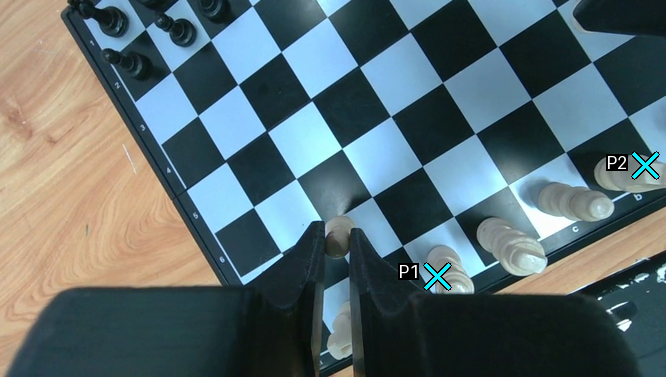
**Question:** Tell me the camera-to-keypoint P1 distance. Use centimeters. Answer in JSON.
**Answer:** {"estimate_cm": 14.9}

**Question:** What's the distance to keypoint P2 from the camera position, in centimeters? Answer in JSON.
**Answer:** {"estimate_cm": 13.3}

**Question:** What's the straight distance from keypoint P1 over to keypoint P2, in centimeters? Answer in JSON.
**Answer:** {"estimate_cm": 9.3}

